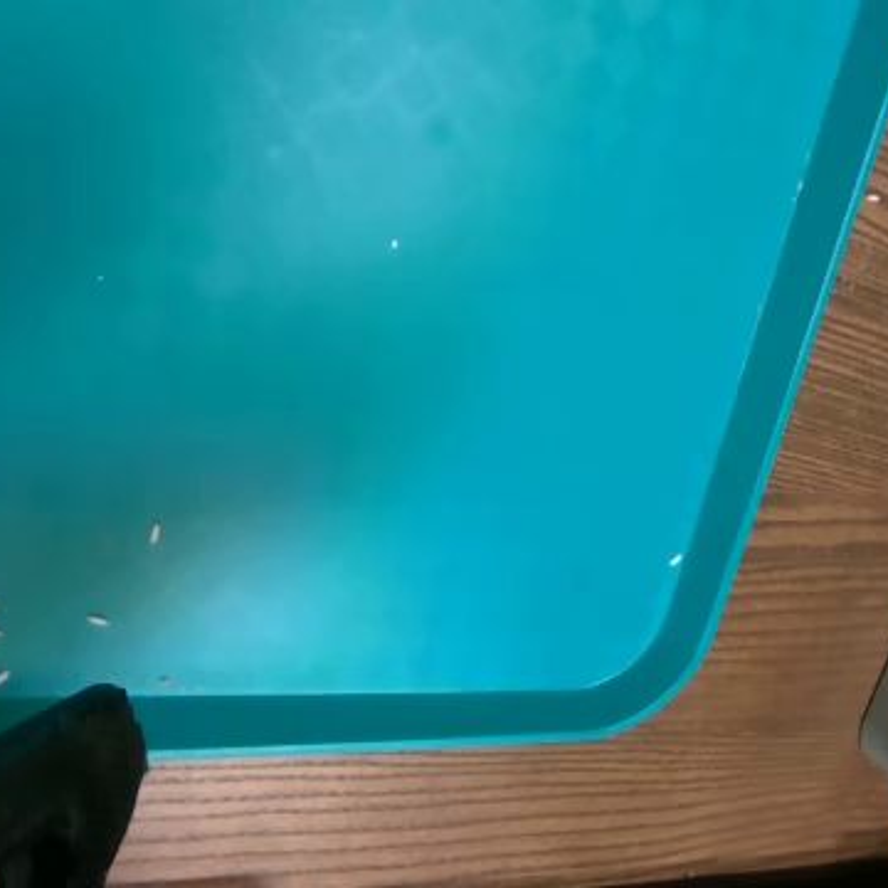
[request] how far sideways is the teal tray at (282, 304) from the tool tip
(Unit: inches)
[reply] Left 2.8 inches
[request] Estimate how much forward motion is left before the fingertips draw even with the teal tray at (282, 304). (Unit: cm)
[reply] 15.9 centimeters
